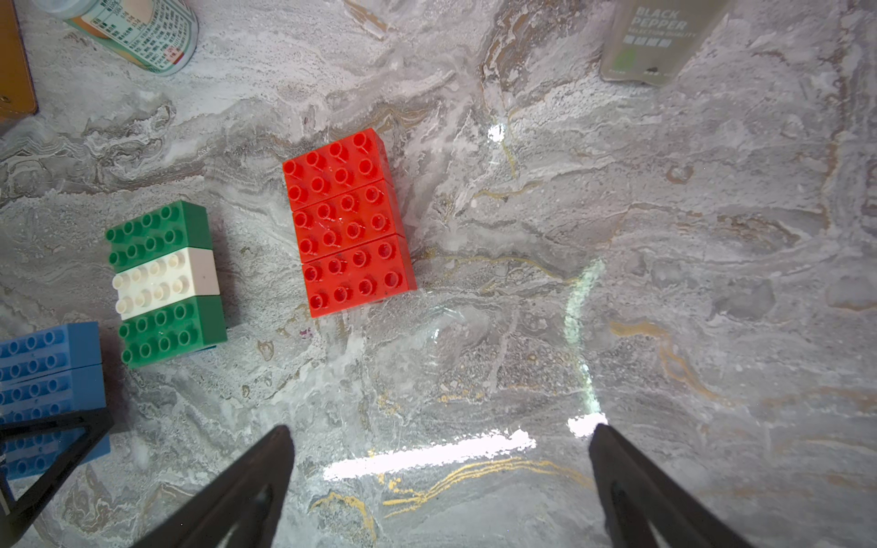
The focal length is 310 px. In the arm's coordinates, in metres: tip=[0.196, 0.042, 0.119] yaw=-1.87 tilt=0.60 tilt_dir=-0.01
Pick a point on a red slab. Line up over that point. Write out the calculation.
Red slab: at (363, 275)
Where the gripper would land: (472, 370)
Error right in the picture ≈ -0.061 m
Error up in the picture ≈ 0.055 m
Picture right, in the arm's axes = (cos(yaw), sin(yaw)) = (cos(-1.87), sin(-1.87)) = (-0.295, -0.956)
Picture up, in the arm's axes = (-sin(yaw), cos(yaw)) = (0.956, -0.295)
Move = error right * picture right + error up * picture up = -0.061 * (-0.295, -0.956) + 0.055 * (0.956, -0.295) = (0.071, 0.042) m
Target = tip + move = (0.196, 0.042) + (0.071, 0.042) = (0.267, 0.084) m
Distance to move = sqrt(0.071^2 + 0.042^2) = 0.082 m
Already lined up (within 0.02 m)? 0.082 >= 0.02, so no
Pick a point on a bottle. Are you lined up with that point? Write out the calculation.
Bottle: at (147, 29)
Where the gripper would land: (472, 370)
Error right in the picture ≈ -0.244 m
Error up in the picture ≈ 0.231 m
Picture right, in the arm's axes = (cos(yaw), sin(yaw)) = (cos(-1.87), sin(-1.87)) = (-0.295, -0.956)
Picture up, in the arm's axes = (-sin(yaw), cos(yaw)) = (0.956, -0.295)
Move = error right * picture right + error up * picture up = -0.244 * (-0.295, -0.956) + 0.231 * (0.956, -0.295) = (0.293, 0.165) m
Target = tip + move = (0.196, 0.042) + (0.293, 0.165) = (0.489, 0.207) m
Distance to move = sqrt(0.293^2 + 0.165^2) = 0.336 m
Lined up (within 0.02 m)? 0.336 >= 0.02, so no
